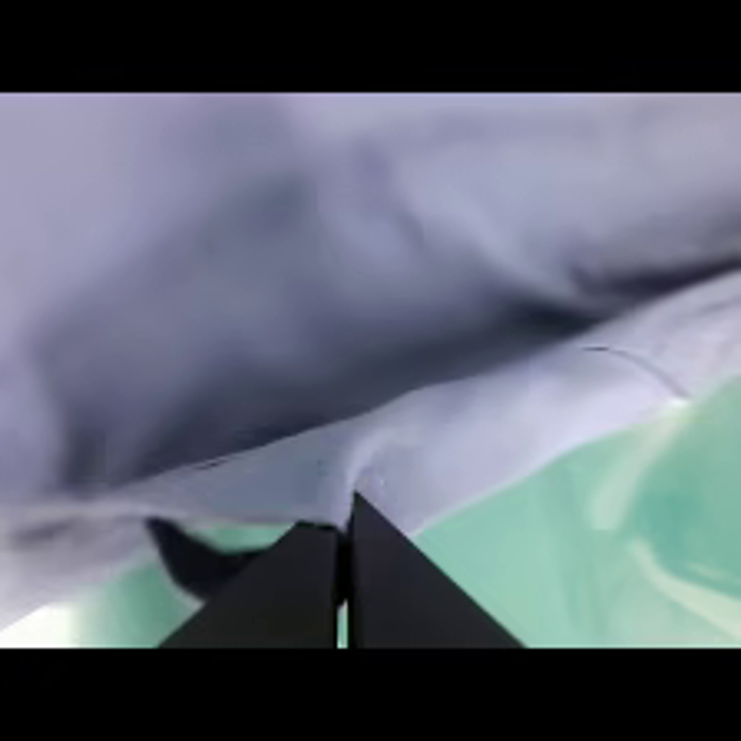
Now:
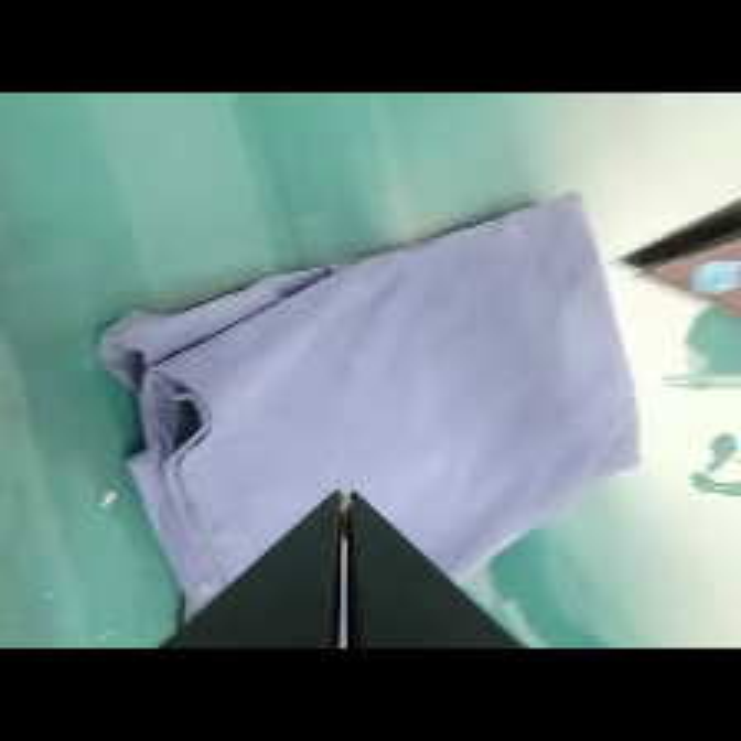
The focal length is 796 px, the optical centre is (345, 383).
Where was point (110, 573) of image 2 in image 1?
out of view
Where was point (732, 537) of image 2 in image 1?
out of view
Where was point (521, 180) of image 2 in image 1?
out of view
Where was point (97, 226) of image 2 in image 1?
out of view
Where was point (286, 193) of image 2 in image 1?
out of view
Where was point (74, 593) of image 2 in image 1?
out of view
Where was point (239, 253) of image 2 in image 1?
out of view
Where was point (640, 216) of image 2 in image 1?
out of view
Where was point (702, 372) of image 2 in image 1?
out of view
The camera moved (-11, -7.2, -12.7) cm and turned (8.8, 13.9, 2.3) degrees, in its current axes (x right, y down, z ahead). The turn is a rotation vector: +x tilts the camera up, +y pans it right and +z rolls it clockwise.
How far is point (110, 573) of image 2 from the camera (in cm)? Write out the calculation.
In image 1: out of view, so can't triangulate
Depth by eye ≈ 36.3 cm
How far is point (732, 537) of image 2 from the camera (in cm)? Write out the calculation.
In image 1: out of view, so can't triangulate
Depth by eye ≈ 61.8 cm
